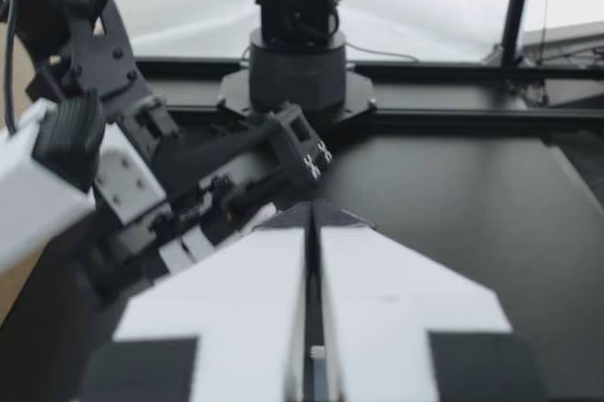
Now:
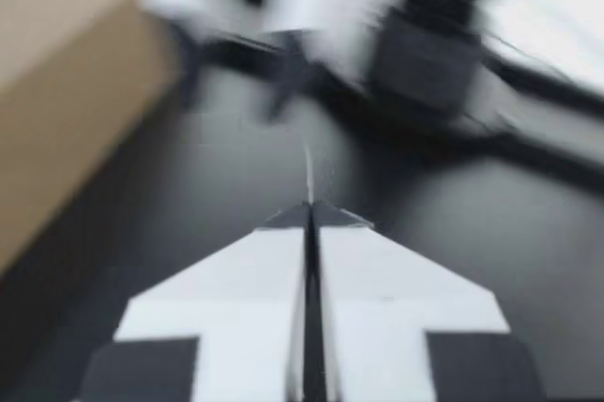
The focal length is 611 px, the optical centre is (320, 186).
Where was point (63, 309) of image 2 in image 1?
[61, 328]
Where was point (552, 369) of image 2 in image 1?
[441, 259]
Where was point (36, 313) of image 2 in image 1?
[41, 336]
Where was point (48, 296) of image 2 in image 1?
[46, 323]
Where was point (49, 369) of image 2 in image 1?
[63, 367]
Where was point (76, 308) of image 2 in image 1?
[71, 325]
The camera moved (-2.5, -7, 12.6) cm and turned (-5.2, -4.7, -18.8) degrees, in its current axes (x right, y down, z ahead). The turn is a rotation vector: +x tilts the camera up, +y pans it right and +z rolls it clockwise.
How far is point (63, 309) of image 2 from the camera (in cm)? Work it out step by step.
In image 1: (61, 328)
Lens distortion: small
With the camera's turn undone = (61, 328) rotated by (5.2, 4.7, 18.8) degrees = (98, 189)
Parallax in y = 189 - 309 = -120 px
Pixels from centre = 189 - 186 = 3 px
Depth = (focal length * move down - pixels from centre * move ahead) / parallax = (611 * (-7) - 3 * 12.6) / (-120) = (-4277 - 37.8) / (-120) = -4314.8 / (-120) = 36.0 cm
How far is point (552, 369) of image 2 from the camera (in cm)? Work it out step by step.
In image 1: (441, 259)
Lens distortion: small
With the camera's turn undone = (441, 259) rotated by (5.2, 4.7, 18.8) degrees = (470, 248)
Parallax in y = 248 - 369 = -121 px
Pixels from centre = 248 - 186 = 62 px
Depth = (focal length * move down - pixels from centre * move ahead) / parallax = (611 * (-7) - 62 * 12.6) / (-121) = (-4277 - 781.2) / (-121) = -5058.2 / (-121) = 41.8 cm
